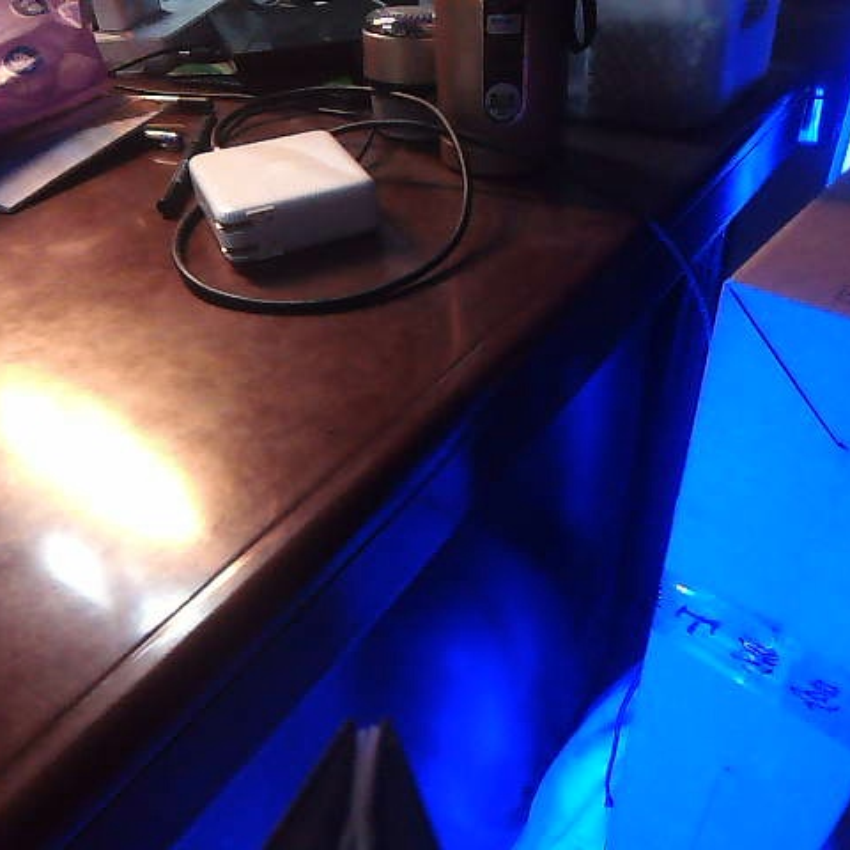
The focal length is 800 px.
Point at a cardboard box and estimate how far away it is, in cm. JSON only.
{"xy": [834, 526], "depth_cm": 32.2}
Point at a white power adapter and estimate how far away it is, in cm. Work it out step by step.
Position in the image: (287, 193)
Edge pixels: (206, 214), (363, 171)
Size in the image = √((363 - 206)² + (214 - 171)²) = 163 px
True size ≈ 8.0 cm
Distance from the camera = focal length · true size / size in the image = 800 · 8.0 / 163 = 39.3 cm
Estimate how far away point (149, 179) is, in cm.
48.8
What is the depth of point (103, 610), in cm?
23.0
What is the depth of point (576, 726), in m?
0.978
